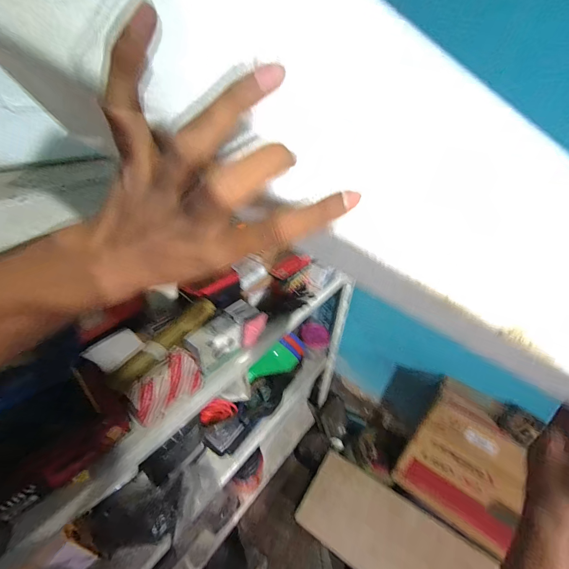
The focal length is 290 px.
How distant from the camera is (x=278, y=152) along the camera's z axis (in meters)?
0.128

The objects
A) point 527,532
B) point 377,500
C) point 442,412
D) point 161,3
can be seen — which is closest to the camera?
point 161,3

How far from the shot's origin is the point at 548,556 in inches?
11.37

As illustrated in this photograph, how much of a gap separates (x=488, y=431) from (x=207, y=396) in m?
0.921

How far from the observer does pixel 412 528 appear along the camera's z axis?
1185 mm

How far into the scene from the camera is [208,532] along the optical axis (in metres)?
1.142

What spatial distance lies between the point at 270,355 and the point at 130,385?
2.088 feet

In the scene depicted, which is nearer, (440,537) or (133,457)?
(133,457)

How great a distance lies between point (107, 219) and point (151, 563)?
1.025m

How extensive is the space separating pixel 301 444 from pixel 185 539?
63.3 cm

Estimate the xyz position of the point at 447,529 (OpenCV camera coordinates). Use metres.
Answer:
(0.632, 0.949, 1.131)

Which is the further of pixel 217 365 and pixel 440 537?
pixel 440 537

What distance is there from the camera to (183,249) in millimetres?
167

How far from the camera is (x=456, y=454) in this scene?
1041 mm

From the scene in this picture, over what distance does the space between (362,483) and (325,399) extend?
39.0 centimetres

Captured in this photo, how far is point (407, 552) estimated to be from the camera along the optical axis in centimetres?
115.1

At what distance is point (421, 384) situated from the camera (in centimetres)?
124.5

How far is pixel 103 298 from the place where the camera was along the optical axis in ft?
0.665

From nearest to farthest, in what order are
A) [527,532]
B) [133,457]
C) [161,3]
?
[161,3], [527,532], [133,457]

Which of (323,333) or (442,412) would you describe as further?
(323,333)

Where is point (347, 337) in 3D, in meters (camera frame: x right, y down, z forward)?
(0.314, 0.266, 1.463)

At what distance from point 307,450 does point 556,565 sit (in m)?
1.330

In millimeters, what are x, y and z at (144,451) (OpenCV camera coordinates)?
(-272, 325, 567)
